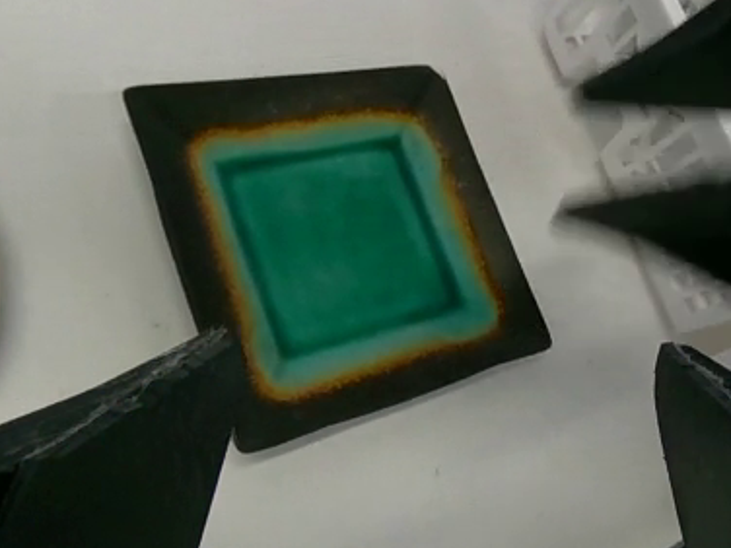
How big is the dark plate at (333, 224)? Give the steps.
True size ~ 20.4 cm
Opposite edges: (287, 77), (397, 403)
Size in the image = sqrt((397 - 287)**2 + (403 - 77)**2) = 344 px
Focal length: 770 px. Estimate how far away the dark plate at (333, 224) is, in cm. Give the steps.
Depth = focal length * true size / size in the image = 770 * 20.4 / 344 = 45.7 cm
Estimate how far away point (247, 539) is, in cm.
38.9
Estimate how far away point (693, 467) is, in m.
0.12
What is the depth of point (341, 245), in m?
0.45
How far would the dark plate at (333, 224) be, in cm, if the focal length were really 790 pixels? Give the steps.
Depth = focal length * true size / size in the image = 790 * 20.4 / 344 = 46.8 cm
